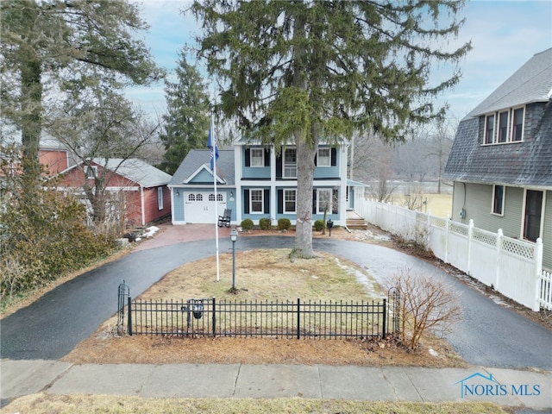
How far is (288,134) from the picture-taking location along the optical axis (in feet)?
33.3

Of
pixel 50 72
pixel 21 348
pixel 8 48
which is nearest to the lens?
pixel 21 348

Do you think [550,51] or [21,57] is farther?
[550,51]

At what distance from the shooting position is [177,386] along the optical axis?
4.88 m

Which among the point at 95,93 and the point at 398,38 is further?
the point at 95,93

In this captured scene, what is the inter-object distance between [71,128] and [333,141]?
902cm

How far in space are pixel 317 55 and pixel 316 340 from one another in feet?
27.9

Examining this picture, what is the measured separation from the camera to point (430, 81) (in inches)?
433

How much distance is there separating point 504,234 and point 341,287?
7.43m

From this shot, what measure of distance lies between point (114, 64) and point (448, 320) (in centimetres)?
1435

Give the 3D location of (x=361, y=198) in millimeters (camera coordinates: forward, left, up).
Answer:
(24188, -6417, 613)

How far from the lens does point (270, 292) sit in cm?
886

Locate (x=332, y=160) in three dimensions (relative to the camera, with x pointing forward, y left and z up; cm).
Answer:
(2003, -350, 286)

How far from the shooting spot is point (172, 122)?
28.9m

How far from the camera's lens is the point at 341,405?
4418 millimetres

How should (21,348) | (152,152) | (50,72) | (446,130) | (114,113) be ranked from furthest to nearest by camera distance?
(446,130) → (152,152) → (114,113) → (50,72) → (21,348)

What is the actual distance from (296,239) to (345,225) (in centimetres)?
770

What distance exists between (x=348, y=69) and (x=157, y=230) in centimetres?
1405

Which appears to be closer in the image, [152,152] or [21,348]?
[21,348]

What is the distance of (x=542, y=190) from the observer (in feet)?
32.9

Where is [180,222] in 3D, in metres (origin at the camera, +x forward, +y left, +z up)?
(21.38, 6.30, -1.00)

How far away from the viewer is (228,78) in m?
10.8

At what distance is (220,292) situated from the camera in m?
8.89
